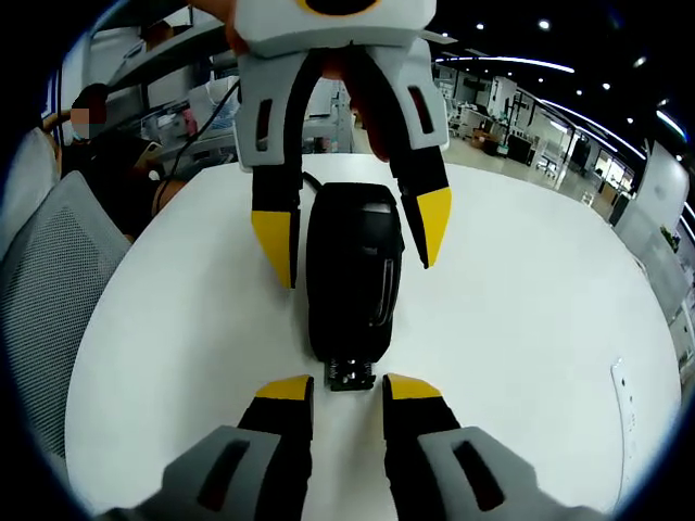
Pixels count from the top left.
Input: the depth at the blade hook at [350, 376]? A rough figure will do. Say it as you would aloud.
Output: eleven centimetres
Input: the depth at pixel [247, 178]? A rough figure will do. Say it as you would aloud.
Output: thirty-two centimetres
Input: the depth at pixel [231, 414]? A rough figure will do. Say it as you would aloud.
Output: ten centimetres
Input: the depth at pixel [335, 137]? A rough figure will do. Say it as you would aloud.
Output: seventy-six centimetres
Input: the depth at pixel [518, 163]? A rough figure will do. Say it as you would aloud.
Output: three hundred forty-six centimetres
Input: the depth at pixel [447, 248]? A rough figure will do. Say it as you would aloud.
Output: twenty-one centimetres
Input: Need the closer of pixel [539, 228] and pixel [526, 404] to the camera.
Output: pixel [526, 404]
